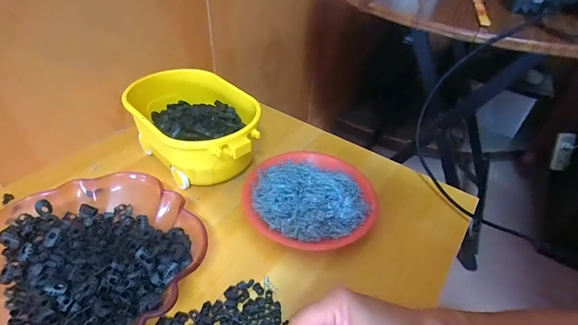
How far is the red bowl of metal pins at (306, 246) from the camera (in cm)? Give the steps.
Endpoints: (241, 200), (376, 200)
True size ≈ 20.4 cm
Size in the image = 376 - 241 = 135 px
Focal length ≈ 330 px
Depth = focal length * true size / size in the image = 330 * 20.4 / 135 = 49.9 cm
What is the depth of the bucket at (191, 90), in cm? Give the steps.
Endpoints: (124, 107), (261, 107)
True size ≈ 22.8 cm
Size in the image = 261 - 124 = 137 px
Depth = focal length * true size / size in the image = 330 * 22.8 / 137 = 54.9 cm
